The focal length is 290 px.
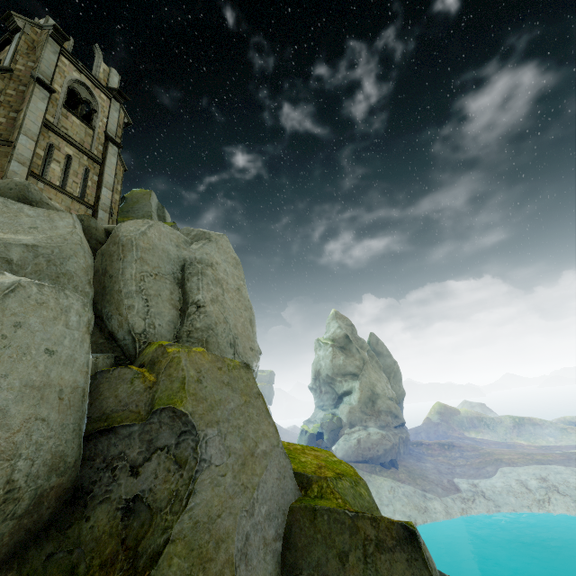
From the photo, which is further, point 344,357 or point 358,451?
point 344,357

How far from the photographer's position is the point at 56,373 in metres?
6.74

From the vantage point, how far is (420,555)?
7.13 metres

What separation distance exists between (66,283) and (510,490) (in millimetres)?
50002

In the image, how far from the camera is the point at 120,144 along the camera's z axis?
1911 centimetres

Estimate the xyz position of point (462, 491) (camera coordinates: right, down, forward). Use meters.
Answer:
(22.22, 26.01, 36.75)

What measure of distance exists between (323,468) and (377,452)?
38.2 meters

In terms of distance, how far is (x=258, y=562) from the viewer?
22.2 feet

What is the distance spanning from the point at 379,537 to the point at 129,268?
12.4 metres

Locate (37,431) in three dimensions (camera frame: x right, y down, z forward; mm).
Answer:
(-5286, 3028, 6074)

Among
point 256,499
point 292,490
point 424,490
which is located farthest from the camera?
point 424,490

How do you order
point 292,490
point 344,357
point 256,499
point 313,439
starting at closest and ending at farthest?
point 256,499 → point 292,490 → point 313,439 → point 344,357

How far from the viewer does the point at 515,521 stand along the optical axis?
32062mm

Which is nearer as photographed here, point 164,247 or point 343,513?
point 343,513

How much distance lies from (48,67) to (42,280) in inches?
608

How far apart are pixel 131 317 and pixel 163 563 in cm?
798

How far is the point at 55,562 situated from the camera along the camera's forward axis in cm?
593

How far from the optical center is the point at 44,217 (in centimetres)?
1077

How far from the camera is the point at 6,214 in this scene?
9.98 metres

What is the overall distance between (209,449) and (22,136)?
664 inches

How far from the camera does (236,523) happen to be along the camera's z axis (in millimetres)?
6801

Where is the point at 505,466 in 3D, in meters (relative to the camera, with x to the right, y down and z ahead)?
(29.62, 24.35, 39.25)

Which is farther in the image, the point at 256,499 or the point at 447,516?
the point at 447,516
